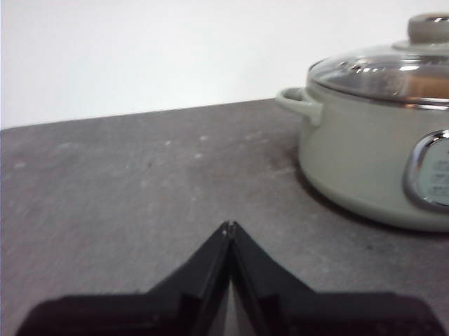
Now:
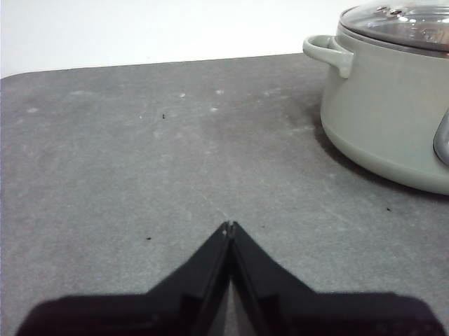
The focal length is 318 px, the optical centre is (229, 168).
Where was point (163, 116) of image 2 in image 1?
[150, 164]
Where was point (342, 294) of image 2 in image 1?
on the gripper
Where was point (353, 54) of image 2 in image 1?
[323, 105]
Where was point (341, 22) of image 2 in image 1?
[309, 76]
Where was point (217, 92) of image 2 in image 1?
[201, 138]
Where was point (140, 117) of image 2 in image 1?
[127, 166]
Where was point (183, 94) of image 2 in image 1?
[168, 142]
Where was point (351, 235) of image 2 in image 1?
[336, 276]
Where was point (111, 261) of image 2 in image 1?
hidden
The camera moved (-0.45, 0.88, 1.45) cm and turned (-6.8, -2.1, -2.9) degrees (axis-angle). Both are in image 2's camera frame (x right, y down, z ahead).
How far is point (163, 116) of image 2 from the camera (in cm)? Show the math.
Same point in image 1: (150, 164)
Lens distortion: small
Corrected for the turn = (150, 164) rotated by (6.8, 2.1, 2.9) degrees = (163, 123)
Shift in y = 123 - 116 = 7 px, too small to triangulate
Estimated depth ~ 48.1 cm
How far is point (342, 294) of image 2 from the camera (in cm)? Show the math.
Same point in image 1: it moves with the camera, so can't triangulate
Estimated depth ~ 5.7 cm
